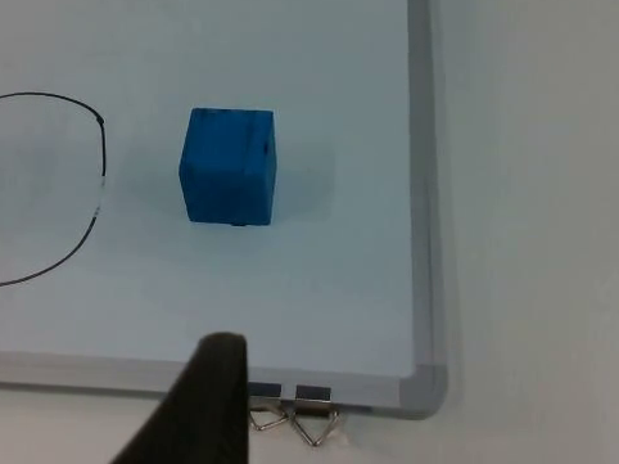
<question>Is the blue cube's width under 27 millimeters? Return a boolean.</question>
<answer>false</answer>
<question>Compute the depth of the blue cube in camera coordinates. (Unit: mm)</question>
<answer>432</answer>
